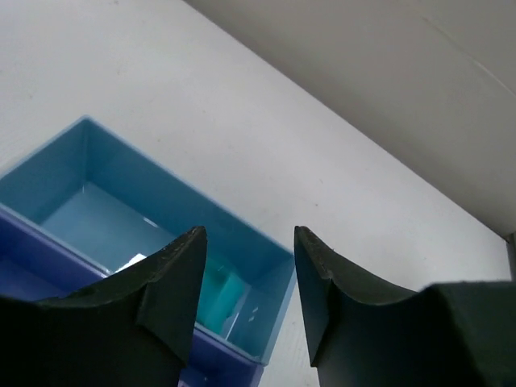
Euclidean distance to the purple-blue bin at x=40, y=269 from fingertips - 131 millimeters
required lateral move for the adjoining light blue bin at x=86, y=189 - left
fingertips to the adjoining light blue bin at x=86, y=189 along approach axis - 74 millimeters
